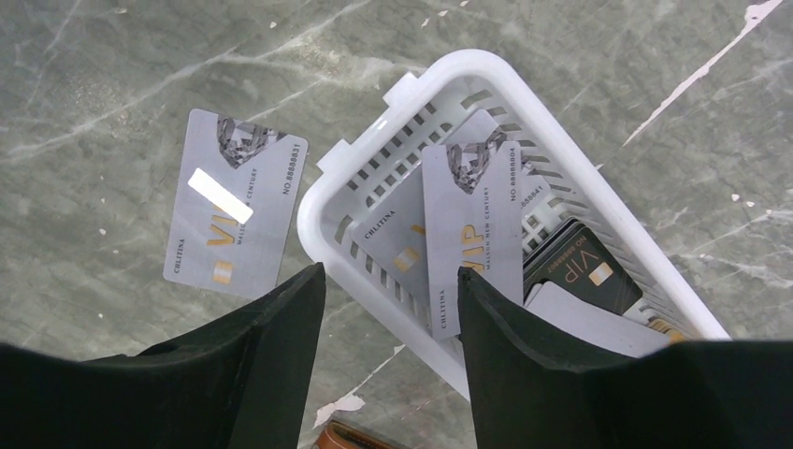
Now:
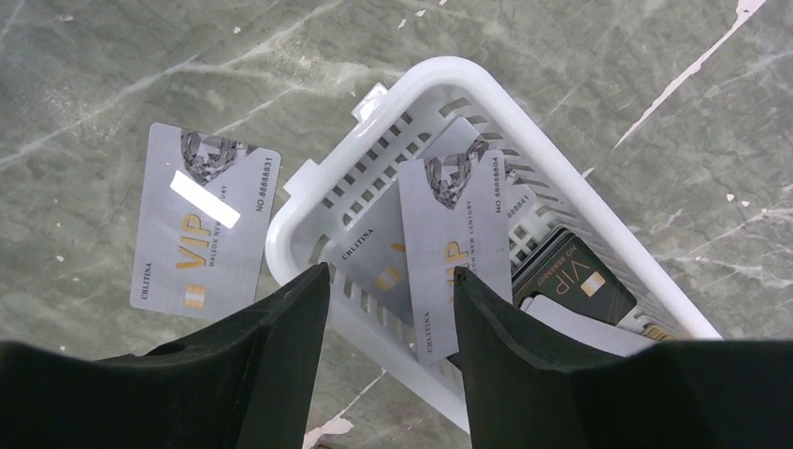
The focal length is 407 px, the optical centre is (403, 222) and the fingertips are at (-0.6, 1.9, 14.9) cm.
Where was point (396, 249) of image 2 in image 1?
[416, 231]
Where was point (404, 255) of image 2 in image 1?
[424, 236]
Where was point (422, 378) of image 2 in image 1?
[436, 352]
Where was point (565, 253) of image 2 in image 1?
[575, 243]
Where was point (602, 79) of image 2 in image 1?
[613, 79]
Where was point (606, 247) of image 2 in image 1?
[616, 238]
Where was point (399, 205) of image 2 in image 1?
[421, 189]
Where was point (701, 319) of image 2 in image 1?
[709, 316]
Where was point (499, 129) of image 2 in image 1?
[518, 120]
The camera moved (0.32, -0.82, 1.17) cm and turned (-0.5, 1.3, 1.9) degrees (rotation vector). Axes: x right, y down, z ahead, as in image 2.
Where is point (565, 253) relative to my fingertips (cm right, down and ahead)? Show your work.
Same point in image 1: (575, 243)
Lens distortion: small
Without the rotation = (575, 243) rotated by (0.5, -1.3, -1.9) degrees = (565, 234)
Shift in y = 234 - 253 = -19 px
Pixels from centre = 234 - 222 = 12 px
Depth = (focal length · move down - pixels from centre · move ahead) / shift = (407 · (-0.82) - 12 · 1.17) / (-19) = (-333.74 - 14.04) / (-19) = -347.78 / (-19) = 18.3 cm
Right of the camera = (x - centre x) · depth / focal length = (565 - 403) · 18.3 / 407 = 7.3 cm
Down from the camera = (y - centre y) · depth / focal length = (253 - 222) · 18.3 / 407 = 1.4 cm
From the fingertips = (right, down, depth) - fingertips = (7.3, 1.4, 18.3) - (-0.6, 1.9, 14.9) = (7.9, -0.5, 3.4) cm
Would closing now pinch that exact spot? no
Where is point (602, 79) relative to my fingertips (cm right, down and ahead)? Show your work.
Same point in image 1: (613, 79)
Lens distortion: small
Without the rotation = (613, 79) rotated by (0.5, -1.3, -1.9) degrees = (597, 70)
Shift in y = 70 - 79 = -9 px, too small to triangulate
Estimated depth ≈ 18.7 cm
Right of the camera = (x - centre x) · depth / focal length = (602 - 403) · 18.7 / 407 = 9.1 cm
Down from the camera = (y - centre y) · depth / focal length = (79 - 222) · 18.7 / 407 = -6.6 cm
From the fingertips = (right, down, depth) - fingertips = (9.1, -6.6, 18.7) - (-0.6, 1.9, 14.9) = (9.7, -8.5, 3.8) cm
Would closing now pinch that exact spot? no
